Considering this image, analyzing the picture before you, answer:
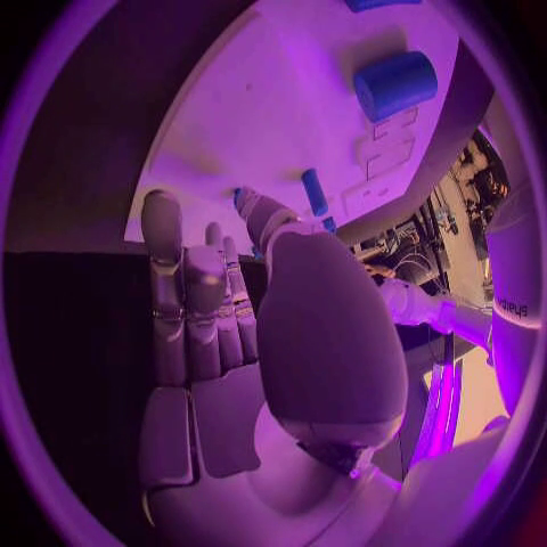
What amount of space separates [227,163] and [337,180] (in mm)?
146

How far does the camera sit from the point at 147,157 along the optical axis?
80mm

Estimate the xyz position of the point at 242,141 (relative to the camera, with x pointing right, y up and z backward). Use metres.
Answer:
(-0.021, 0.082, -0.101)

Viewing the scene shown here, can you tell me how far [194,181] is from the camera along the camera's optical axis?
11.7cm

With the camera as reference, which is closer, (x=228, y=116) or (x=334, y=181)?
(x=228, y=116)

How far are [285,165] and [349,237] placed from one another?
46.1 centimetres

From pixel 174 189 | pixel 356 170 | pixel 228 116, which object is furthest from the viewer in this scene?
pixel 356 170

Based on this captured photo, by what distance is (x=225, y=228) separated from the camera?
203mm

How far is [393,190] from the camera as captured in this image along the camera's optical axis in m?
0.242

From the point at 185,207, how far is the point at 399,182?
0.361 metres

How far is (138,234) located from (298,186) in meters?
0.198

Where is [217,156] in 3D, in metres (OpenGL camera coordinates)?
(-0.042, 0.075, -0.105)

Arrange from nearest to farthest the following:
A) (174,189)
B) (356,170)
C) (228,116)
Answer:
(228,116)
(174,189)
(356,170)

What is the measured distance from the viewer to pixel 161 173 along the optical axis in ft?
0.309

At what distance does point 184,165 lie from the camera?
0.099 m

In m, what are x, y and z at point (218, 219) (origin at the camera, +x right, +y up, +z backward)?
(-0.063, 0.054, -0.179)

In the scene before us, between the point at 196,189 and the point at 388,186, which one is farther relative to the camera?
the point at 388,186

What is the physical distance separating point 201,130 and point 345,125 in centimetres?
12.3

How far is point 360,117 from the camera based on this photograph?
0.319 ft

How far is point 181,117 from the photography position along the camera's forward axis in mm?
68

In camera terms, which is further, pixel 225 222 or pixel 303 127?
pixel 225 222

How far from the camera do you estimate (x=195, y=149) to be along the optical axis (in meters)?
0.092

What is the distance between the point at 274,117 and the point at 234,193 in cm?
7.6
